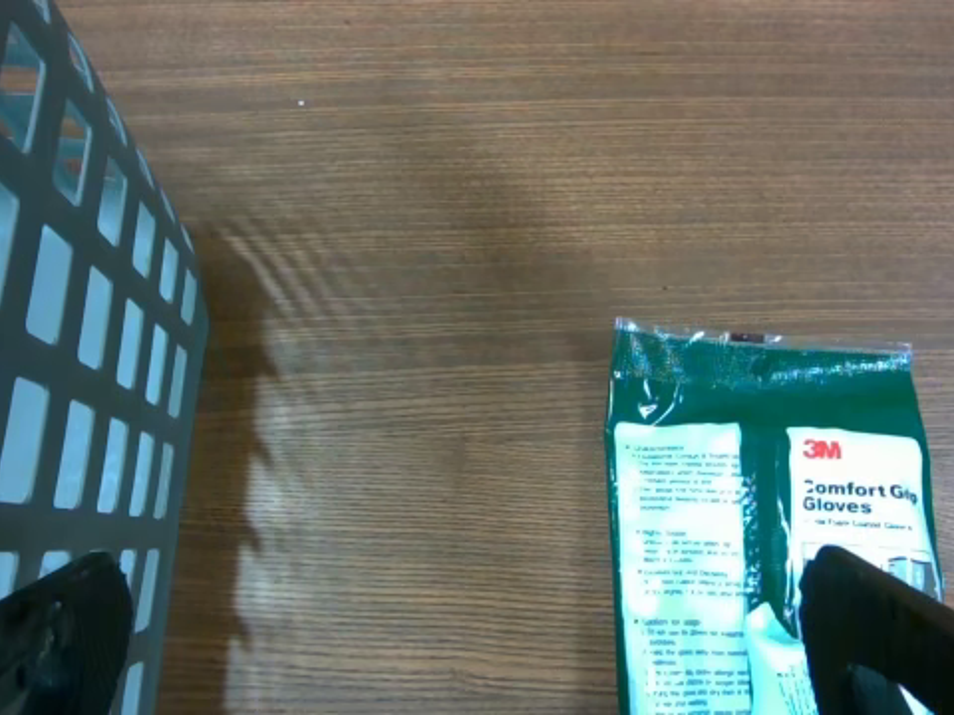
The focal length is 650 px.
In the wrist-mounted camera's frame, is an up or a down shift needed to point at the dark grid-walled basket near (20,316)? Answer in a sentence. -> Move the hand up.
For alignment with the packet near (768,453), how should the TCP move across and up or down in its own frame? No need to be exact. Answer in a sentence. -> The sideways and vertical offset from the gripper's axis to the packet near (768,453) is 0.13 meters right and 0.08 meters down.
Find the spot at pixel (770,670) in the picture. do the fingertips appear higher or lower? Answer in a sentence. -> The fingertips are higher in the picture.
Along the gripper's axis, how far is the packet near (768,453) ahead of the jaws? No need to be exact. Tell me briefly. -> 0.15 meters from the fingertips.
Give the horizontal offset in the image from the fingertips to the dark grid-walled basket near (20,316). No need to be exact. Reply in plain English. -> 0.10 meters left to line up with the dark grid-walled basket near (20,316).
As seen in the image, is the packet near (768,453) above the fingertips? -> Yes.
